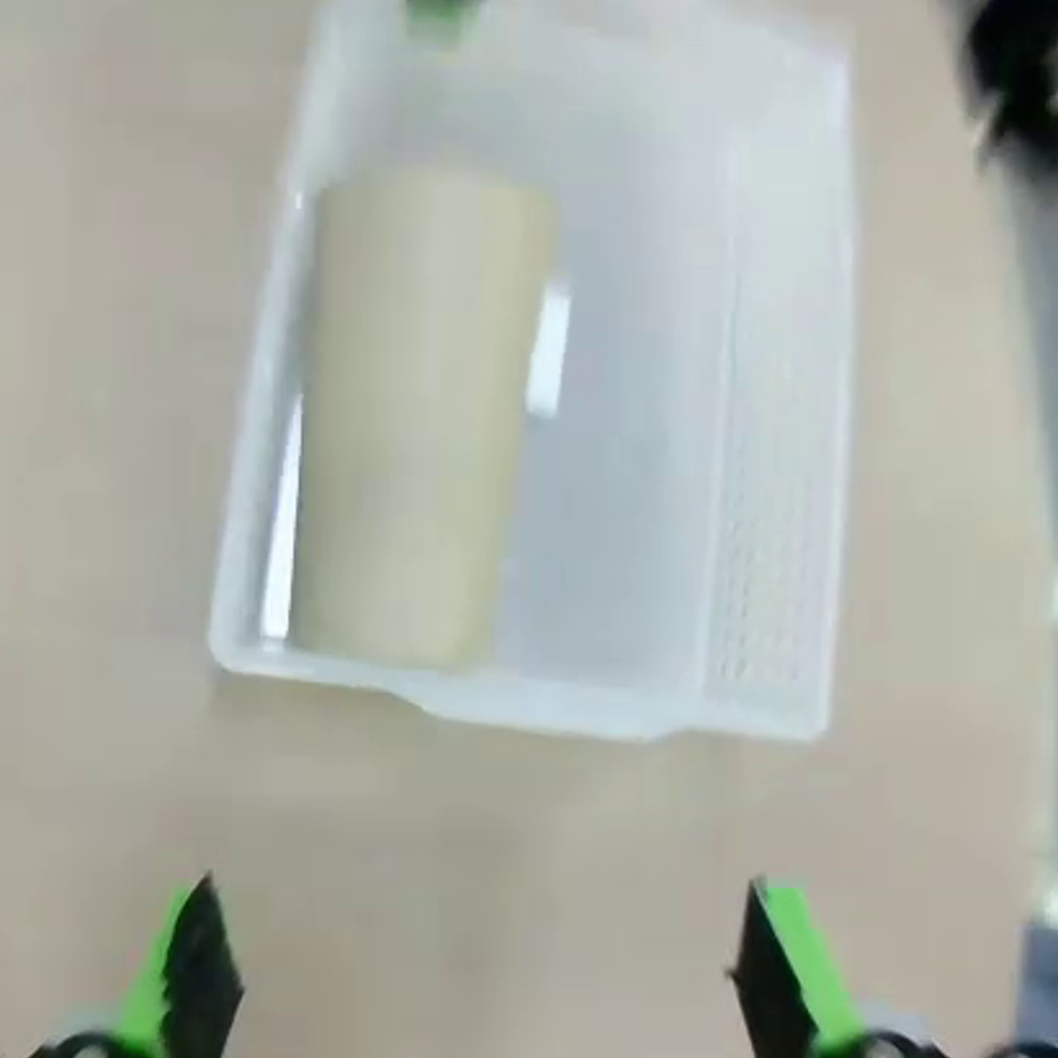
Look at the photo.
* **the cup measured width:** 0.07 m.
